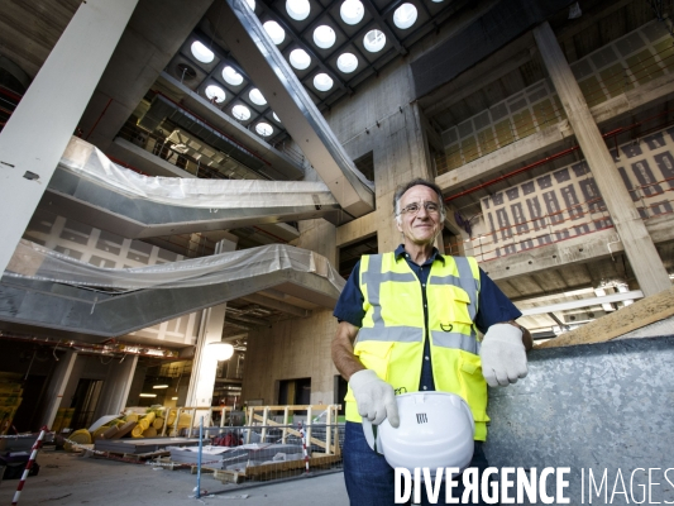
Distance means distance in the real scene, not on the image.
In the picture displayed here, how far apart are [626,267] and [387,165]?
8.35 metres

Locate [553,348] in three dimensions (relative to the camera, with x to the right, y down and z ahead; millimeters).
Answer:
(896, 395, 1284)

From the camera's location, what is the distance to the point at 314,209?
35.6ft

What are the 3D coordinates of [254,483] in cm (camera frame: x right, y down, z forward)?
(-125, 352, 484)

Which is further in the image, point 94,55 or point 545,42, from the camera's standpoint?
point 545,42

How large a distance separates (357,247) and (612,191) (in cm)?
924

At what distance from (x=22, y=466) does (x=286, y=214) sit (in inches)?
296

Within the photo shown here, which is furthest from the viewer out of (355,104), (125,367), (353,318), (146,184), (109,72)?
(355,104)

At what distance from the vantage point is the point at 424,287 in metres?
1.45

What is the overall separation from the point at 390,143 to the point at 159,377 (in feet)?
63.3

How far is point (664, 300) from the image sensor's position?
46.3 inches

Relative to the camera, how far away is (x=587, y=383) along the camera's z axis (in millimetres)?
1189

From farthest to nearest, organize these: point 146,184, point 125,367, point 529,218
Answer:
1. point 125,367
2. point 529,218
3. point 146,184

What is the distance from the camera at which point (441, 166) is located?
46.2 ft

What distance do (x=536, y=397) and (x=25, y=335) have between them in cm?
1210

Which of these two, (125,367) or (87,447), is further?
(125,367)

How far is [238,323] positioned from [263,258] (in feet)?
34.1

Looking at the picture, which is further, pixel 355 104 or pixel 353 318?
pixel 355 104

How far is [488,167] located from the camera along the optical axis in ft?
34.4

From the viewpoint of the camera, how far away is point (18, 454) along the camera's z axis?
562cm

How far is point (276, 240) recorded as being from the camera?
15.5 metres

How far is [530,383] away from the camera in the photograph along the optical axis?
51.5 inches

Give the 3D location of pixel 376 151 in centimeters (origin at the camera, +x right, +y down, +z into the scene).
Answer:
(171, -439, 1356)
